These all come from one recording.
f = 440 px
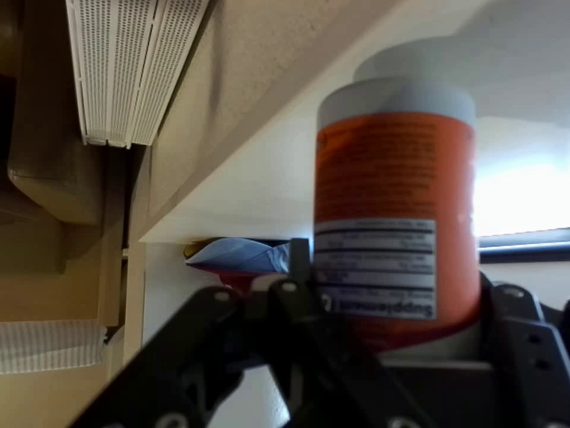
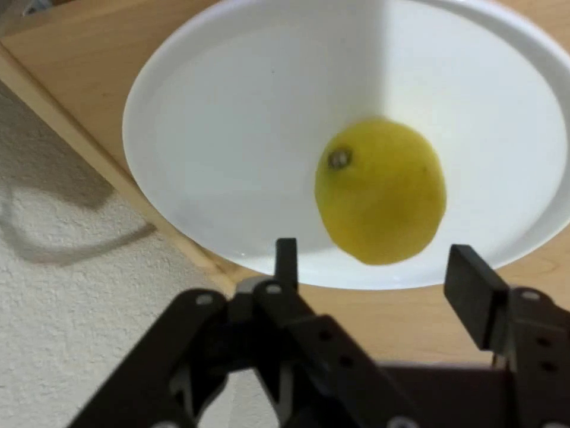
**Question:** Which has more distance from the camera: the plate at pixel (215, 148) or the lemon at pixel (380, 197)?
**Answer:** Probably the plate.

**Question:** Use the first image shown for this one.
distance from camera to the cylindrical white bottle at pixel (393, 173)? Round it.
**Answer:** 0.12 m.

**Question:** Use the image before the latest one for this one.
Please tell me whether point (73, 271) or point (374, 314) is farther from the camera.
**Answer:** Probably point (73, 271).

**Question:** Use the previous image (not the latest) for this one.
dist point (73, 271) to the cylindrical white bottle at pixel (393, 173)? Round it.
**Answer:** The distance is about 1.38 m.

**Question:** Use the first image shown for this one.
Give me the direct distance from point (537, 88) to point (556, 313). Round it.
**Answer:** Around 0.09 m.

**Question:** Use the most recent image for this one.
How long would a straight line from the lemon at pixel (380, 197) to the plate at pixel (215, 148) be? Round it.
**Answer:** Around 0.11 m.

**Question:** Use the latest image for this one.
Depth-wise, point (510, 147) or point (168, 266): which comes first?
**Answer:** Point (510, 147), it seems.

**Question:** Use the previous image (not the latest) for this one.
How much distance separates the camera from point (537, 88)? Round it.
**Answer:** It's 0.16 m away.

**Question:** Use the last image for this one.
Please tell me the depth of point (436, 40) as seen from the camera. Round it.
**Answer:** 0.18 m, roughly.

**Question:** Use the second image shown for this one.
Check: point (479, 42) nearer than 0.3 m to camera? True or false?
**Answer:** true

